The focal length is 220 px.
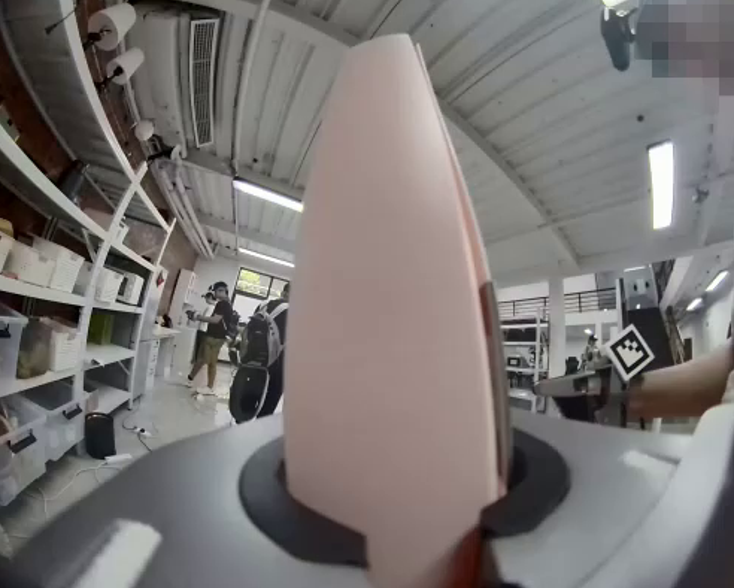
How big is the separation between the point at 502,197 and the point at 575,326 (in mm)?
7955

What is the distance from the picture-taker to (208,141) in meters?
1.703

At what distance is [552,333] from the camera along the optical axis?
2.958 meters

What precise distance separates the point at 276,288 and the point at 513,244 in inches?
202.31

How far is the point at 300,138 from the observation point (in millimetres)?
1903

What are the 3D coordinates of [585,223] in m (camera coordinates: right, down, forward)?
(2.736, -0.898, 1.988)

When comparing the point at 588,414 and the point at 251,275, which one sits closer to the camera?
the point at 588,414

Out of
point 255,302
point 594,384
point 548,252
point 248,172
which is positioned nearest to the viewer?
point 594,384

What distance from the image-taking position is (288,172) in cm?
242.9

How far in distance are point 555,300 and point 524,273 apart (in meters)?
0.803

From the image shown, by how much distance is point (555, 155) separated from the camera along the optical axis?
1.366 m

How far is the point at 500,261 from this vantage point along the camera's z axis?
3629 mm

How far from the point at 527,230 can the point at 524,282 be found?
1527mm

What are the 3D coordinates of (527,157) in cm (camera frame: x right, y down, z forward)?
(140.5, -123.5, 150.9)

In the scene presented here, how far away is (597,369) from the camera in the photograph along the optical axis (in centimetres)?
23.0

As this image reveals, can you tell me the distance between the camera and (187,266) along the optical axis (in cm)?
432.9

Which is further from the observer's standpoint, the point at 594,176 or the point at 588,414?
the point at 594,176

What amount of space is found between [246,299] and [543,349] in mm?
6216

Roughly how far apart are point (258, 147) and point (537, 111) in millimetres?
2610

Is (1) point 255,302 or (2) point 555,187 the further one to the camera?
(1) point 255,302

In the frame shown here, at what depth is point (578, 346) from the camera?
6044mm

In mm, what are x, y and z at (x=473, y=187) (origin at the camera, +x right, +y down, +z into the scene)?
(1124, -1155, 2096)

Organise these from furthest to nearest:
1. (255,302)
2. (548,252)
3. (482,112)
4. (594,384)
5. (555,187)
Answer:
(255,302) → (548,252) → (555,187) → (482,112) → (594,384)
